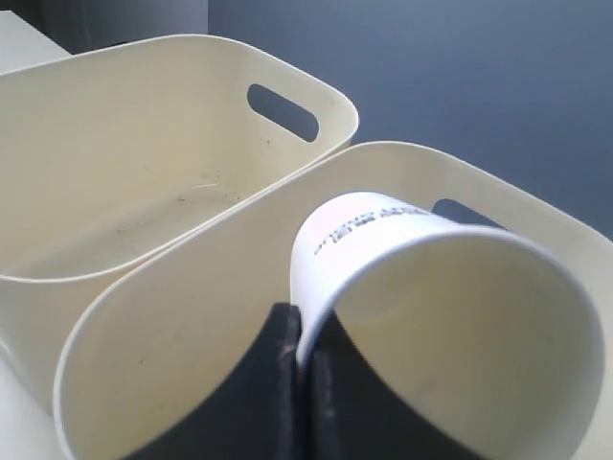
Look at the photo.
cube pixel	not in view
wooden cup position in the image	wooden cup not found
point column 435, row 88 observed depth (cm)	65.7
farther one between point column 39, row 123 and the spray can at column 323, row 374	spray can not found
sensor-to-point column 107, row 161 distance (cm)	38.1
